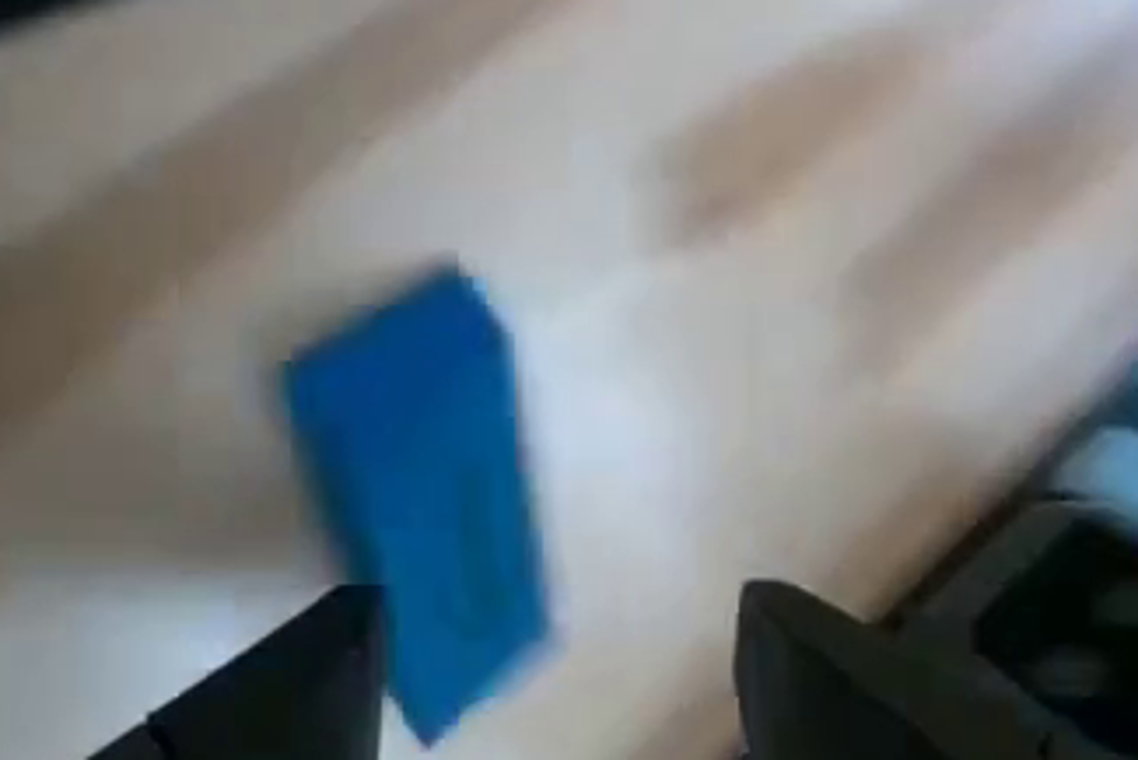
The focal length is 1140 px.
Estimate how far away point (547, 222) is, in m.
0.110
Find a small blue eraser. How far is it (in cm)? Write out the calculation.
Location: (418, 495)
Endpoints: (337, 545), (525, 469)
Span in pixels = sqrt((525 - 337)^2 + (545 - 469)^2) = 203 px
Real span ≈ 2.1 cm
Depth = focal length * real span / span in pixels = 1140 * 2.1 / 203 = 11.8 cm
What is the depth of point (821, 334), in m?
0.149
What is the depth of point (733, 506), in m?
0.155
